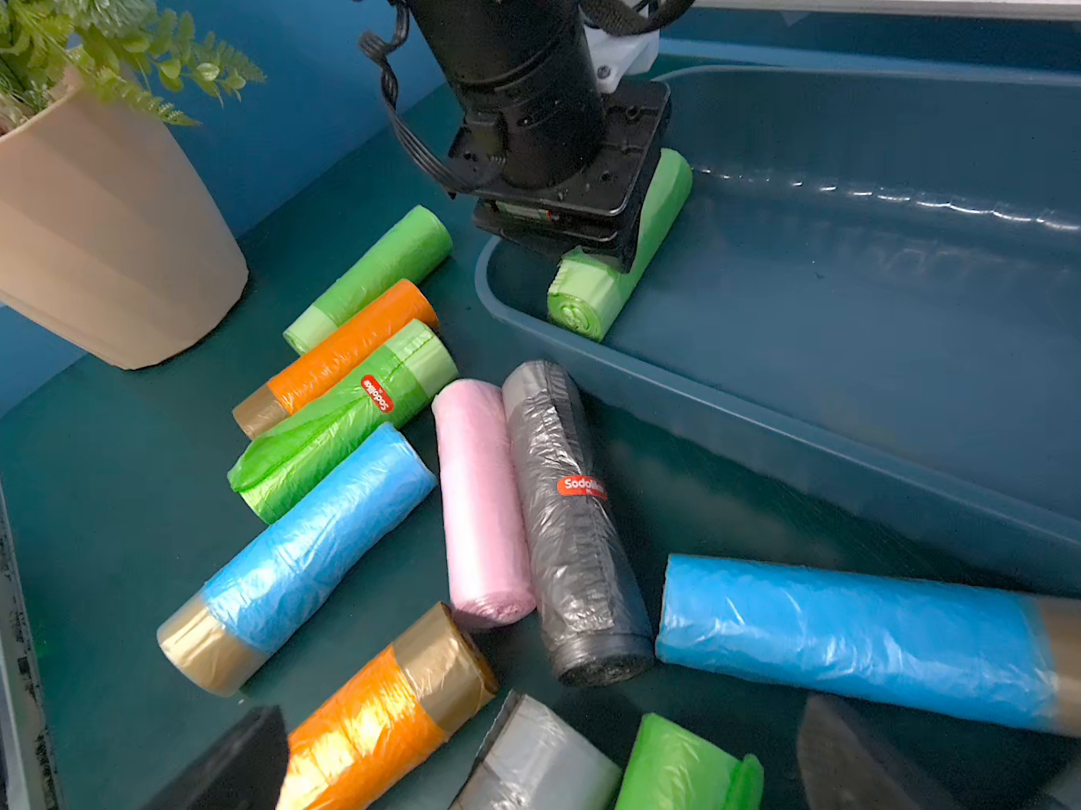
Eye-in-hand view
If this photo were rotated 90 degrees counterclockwise, would the blue roll at (283, 573) end up nearer the bottom or top?
(a) top (b) bottom
Answer: (b)
Which way would a fan aimed from the blue roll at (283, 573) at the grey roll at (591, 609) push the air, left or right as seen by the camera?
(a) left (b) right
Answer: (b)
In Hebrew reading order, which of the grey roll at (591, 609) or the orange roll at (320, 368) would be read first?
(a) the orange roll (b) the grey roll
Answer: (b)
Suppose someone stood far beyond both objects, looking straight back toward the camera. Which would be nearer to them, the grey roll at (591, 609) or the orange roll at (320, 368)?
(a) the orange roll (b) the grey roll
Answer: (a)
